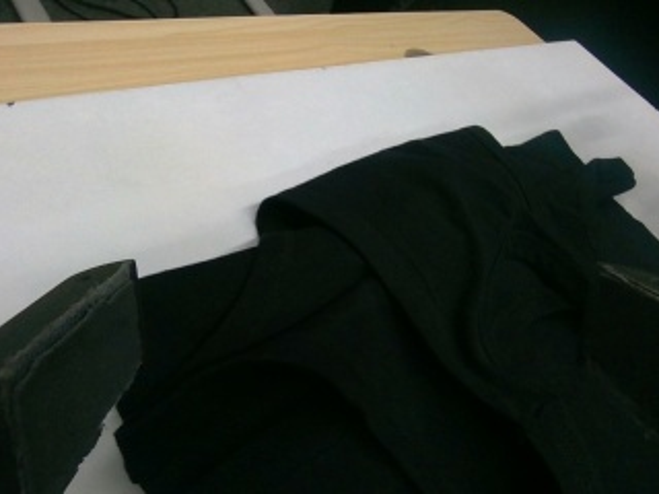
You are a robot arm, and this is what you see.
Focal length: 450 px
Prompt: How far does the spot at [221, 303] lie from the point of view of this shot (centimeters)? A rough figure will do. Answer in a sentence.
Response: The z-distance from the camera to the spot at [221, 303] is 18 cm.

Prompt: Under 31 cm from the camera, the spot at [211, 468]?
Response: Yes

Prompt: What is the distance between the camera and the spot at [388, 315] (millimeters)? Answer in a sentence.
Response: From where the picture was taken, the spot at [388, 315] is about 216 mm away.

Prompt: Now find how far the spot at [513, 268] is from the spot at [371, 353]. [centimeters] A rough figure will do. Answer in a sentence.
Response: The estimated distance from the spot at [513, 268] to the spot at [371, 353] is 12 cm.

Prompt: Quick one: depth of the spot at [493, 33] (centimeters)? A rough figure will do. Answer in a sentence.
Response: The estimated depth of the spot at [493, 33] from the camera is 53 cm.

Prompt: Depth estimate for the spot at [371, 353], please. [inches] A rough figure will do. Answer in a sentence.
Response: Seen from the camera, the spot at [371, 353] lies at a depth of 8 in.

